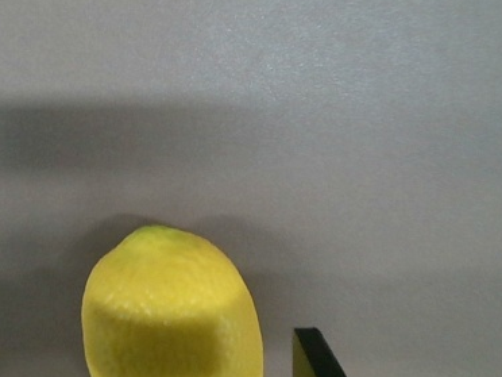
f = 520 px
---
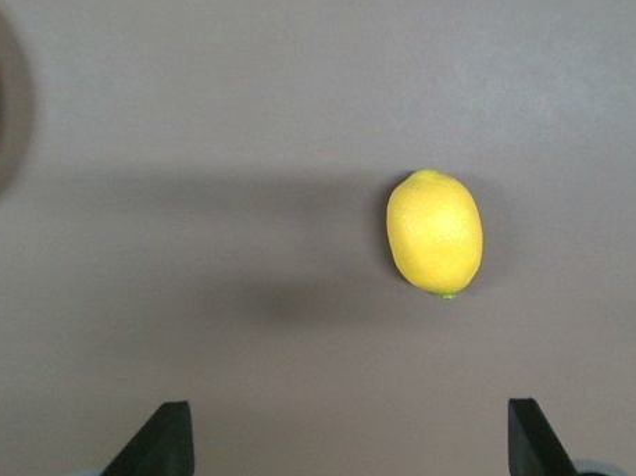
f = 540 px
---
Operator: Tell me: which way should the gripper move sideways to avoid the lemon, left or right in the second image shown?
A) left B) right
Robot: A
